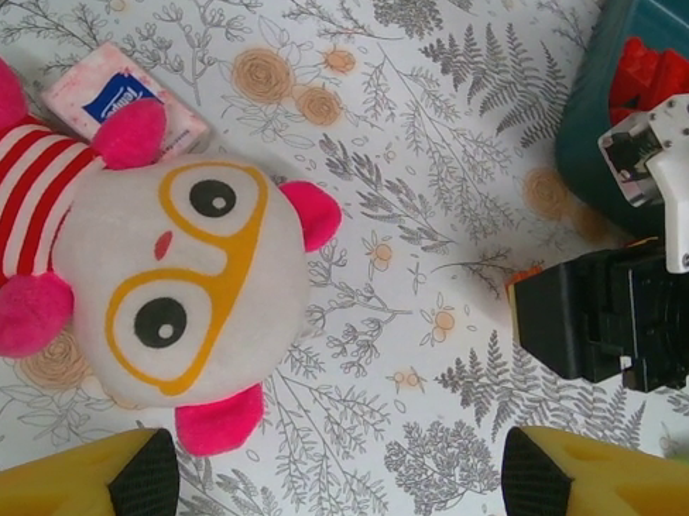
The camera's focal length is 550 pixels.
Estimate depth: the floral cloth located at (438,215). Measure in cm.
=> around 36.6 cm
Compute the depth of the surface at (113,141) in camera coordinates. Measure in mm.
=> around 250 mm
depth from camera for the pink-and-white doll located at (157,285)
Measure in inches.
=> around 8.7 in
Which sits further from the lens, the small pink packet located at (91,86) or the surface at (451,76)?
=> the surface at (451,76)
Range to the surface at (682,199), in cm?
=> around 24.2 cm
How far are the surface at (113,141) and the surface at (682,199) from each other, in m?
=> around 0.256 m
